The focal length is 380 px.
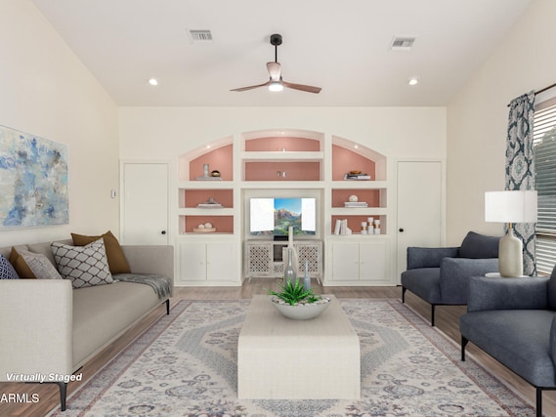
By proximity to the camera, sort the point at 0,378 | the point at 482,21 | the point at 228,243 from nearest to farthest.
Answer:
the point at 0,378, the point at 482,21, the point at 228,243

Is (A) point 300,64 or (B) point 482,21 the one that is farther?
(A) point 300,64

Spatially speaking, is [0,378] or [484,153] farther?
[484,153]

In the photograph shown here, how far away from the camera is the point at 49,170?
12.7 ft

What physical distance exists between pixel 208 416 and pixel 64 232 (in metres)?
2.98

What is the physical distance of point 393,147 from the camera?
5.59 meters

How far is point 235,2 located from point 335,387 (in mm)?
3382

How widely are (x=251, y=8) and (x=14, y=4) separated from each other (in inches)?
82.4

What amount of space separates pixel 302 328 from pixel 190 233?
3.59 m

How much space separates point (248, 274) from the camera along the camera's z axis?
592cm

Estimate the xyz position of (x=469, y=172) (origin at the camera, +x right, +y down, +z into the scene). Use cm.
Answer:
(246, -47, 491)

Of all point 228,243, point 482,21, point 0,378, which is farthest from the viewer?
point 228,243

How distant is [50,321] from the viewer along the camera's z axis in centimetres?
218

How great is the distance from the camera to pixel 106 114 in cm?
519

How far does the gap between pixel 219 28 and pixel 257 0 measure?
1.84 ft

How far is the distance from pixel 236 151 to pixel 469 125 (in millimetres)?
3144

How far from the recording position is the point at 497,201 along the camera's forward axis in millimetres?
3163

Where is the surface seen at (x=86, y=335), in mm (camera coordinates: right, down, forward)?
(-1200, 796, 2418)

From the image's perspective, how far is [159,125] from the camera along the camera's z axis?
18.4 feet

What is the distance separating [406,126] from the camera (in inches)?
220

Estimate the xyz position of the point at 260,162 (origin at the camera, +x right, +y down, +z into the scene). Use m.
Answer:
(-0.29, -0.75, 6.29)

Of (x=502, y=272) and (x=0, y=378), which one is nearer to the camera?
(x=0, y=378)

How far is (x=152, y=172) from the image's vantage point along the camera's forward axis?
5576 millimetres
